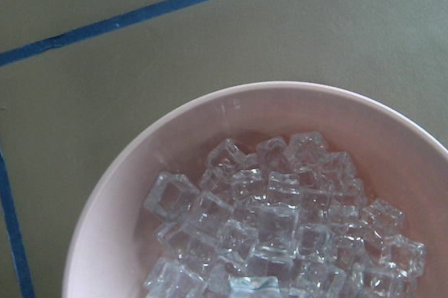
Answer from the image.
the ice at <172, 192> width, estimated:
26 millimetres
